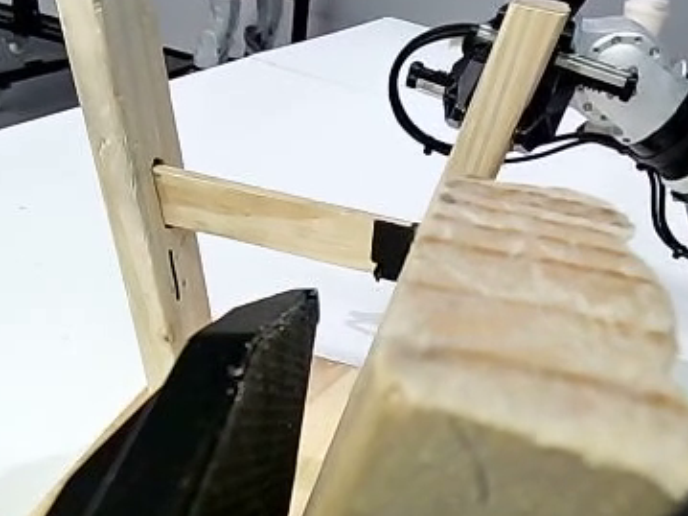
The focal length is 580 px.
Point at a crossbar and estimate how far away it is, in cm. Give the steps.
Position in the image: (267, 217)
Opposite edges: (158, 193), (372, 243)
Size in pixels = √((372 − 158)² + (243 − 193)²) = 220 px
Actual size ≈ 8.7 cm
Distance from the camera = focal length × actual size ÷ size in pixels = 580 × 8.7 ÷ 220 = 22.9 cm
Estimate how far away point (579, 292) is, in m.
0.07
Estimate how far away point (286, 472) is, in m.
0.08
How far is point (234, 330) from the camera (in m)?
0.07
